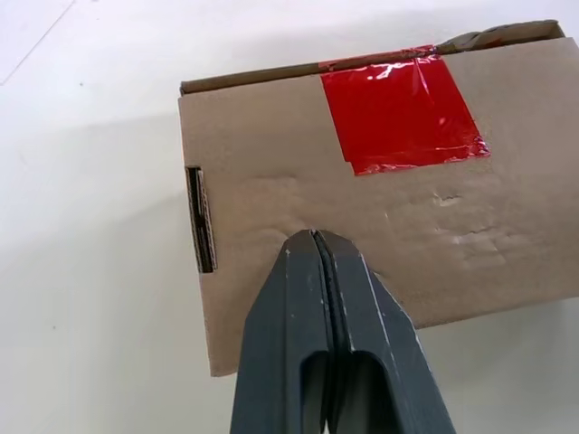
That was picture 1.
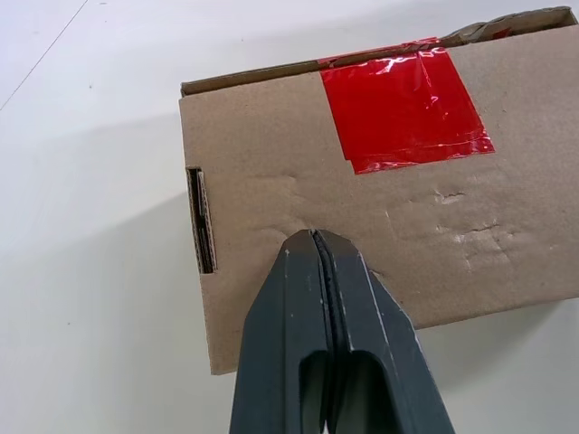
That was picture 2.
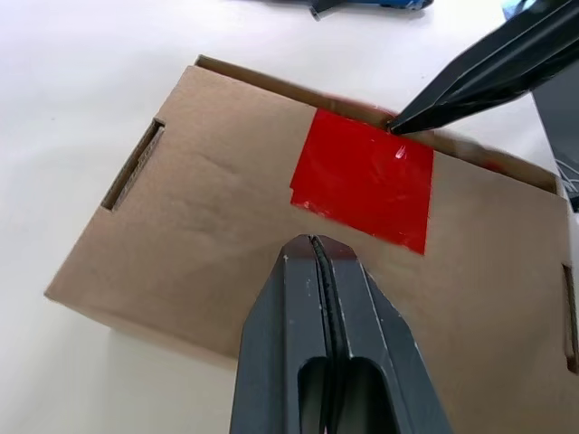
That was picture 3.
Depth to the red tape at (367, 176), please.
Around 11.5 centimetres
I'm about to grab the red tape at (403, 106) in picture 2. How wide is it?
Around 4.5 centimetres
